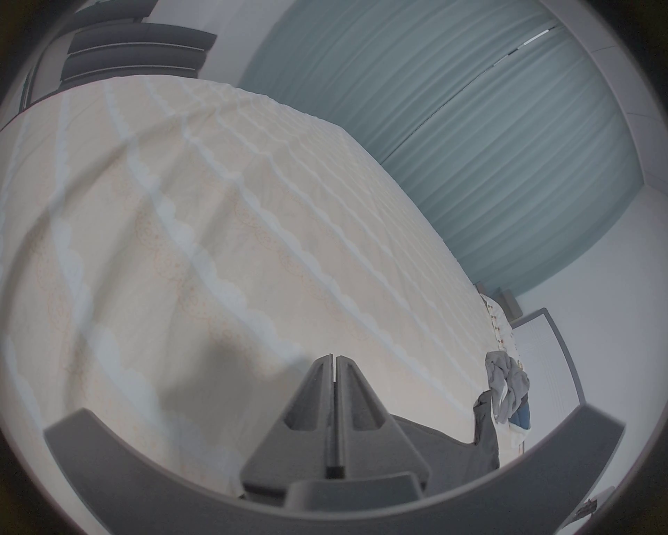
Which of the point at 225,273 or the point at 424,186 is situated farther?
the point at 424,186

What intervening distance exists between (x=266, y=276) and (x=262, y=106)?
1.547 feet

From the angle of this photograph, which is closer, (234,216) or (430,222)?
(234,216)

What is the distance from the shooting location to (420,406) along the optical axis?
0.163m

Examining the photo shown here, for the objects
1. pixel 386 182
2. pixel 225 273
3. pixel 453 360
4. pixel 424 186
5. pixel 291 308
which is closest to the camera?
pixel 225 273

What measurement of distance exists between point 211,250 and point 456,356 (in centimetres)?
41.6

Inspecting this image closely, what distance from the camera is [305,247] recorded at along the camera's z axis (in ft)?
0.578

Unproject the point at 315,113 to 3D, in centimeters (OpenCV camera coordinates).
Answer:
(-14.6, -122.8, 116.7)

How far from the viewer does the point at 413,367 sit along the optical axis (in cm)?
19.0

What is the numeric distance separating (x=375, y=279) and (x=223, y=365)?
19.2 centimetres

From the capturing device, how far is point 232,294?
109mm

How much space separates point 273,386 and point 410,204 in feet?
2.911

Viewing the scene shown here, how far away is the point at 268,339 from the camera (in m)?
0.110

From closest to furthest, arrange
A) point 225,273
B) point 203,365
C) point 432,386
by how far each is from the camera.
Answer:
1. point 203,365
2. point 225,273
3. point 432,386

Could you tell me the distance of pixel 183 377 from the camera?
6.7cm

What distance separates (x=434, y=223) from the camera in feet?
4.246

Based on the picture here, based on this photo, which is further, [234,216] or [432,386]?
[432,386]

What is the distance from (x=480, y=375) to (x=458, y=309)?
193 millimetres

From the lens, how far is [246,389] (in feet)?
0.280

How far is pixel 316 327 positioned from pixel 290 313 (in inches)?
0.95

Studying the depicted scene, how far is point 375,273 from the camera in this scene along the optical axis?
23.8 cm

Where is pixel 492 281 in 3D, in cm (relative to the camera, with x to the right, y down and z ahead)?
(148.8, 13.2, 134.7)

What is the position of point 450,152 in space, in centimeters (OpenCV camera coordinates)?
(82.6, -81.6, 100.4)
